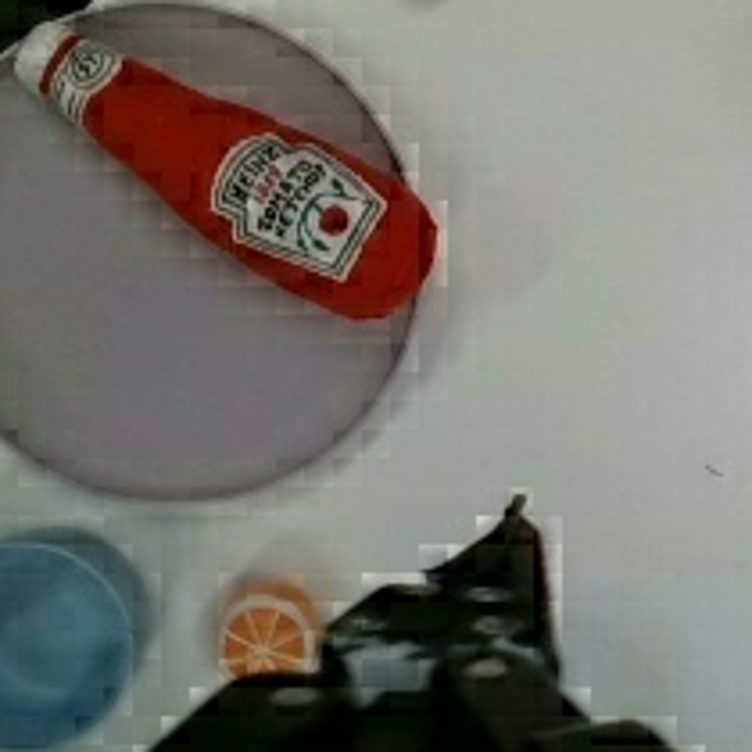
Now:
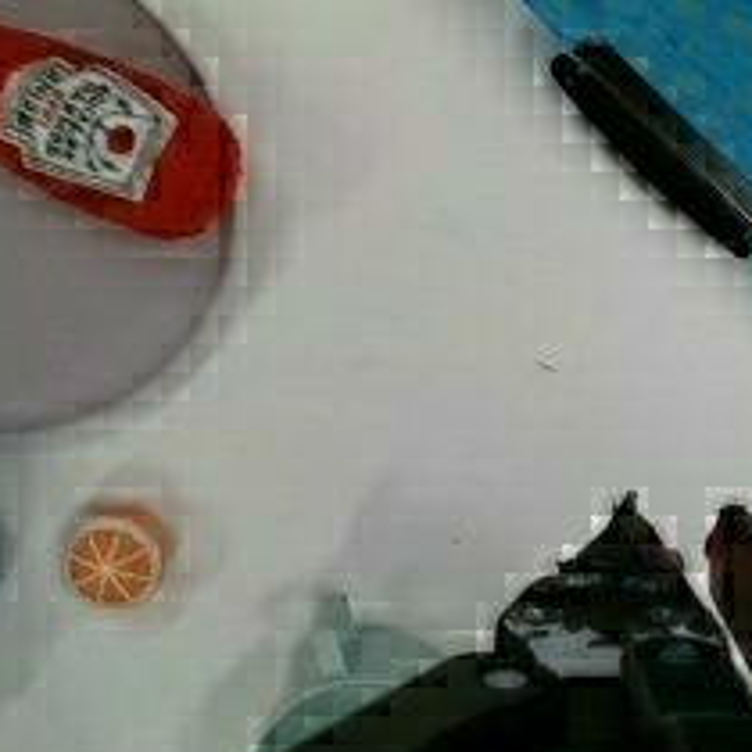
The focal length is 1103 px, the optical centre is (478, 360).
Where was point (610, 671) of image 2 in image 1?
on the gripper
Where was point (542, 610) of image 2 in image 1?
on the gripper
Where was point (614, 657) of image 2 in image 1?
on the gripper
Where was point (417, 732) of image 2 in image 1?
on the gripper
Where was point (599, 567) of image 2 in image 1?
on the gripper
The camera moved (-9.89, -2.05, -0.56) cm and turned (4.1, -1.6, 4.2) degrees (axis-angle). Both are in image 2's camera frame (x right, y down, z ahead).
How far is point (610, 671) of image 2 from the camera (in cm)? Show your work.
Match in image 1: it moves with the camera, so can't triangulate
Depth by eye ≈ 10.9 cm
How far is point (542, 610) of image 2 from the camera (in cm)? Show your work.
Match in image 1: it moves with the camera, so can't triangulate
Depth by eye ≈ 12.8 cm
